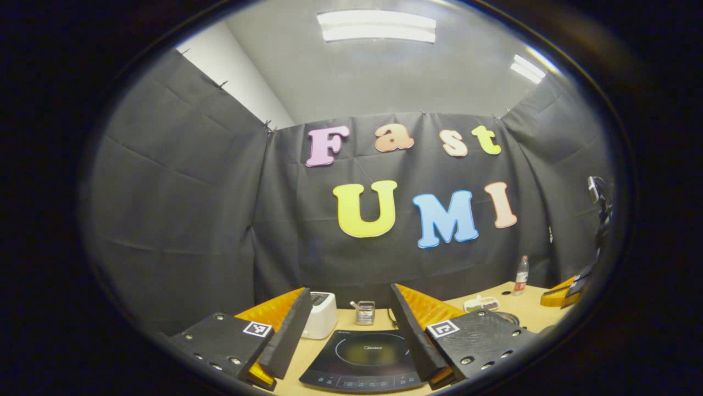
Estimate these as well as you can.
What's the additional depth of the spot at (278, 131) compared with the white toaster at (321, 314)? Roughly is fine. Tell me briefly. 87 cm.
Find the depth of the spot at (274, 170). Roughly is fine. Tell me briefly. It's roughly 116 cm from the lens.
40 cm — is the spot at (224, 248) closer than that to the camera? nope
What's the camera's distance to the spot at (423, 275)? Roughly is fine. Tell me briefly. Its depth is about 83 cm.
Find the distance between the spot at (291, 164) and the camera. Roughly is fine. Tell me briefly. 116 cm or so.
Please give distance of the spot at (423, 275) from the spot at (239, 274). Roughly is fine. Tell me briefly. My estimate is 104 cm.
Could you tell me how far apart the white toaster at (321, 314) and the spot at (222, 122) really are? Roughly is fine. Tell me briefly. Estimated: 133 cm.
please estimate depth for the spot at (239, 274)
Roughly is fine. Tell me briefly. Roughly 78 cm.
